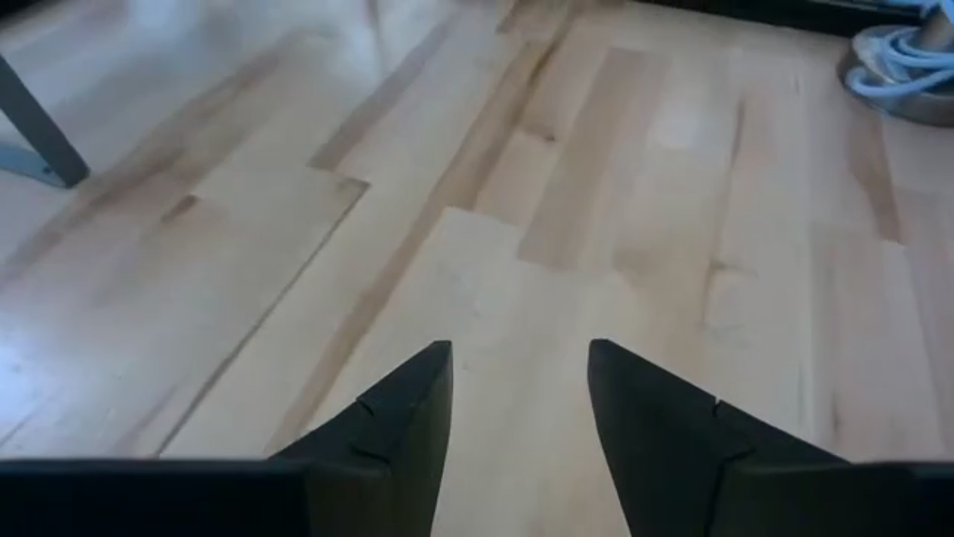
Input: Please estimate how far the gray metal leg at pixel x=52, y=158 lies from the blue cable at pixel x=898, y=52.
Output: 49.0 centimeters
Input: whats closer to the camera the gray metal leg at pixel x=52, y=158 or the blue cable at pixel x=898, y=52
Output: the gray metal leg
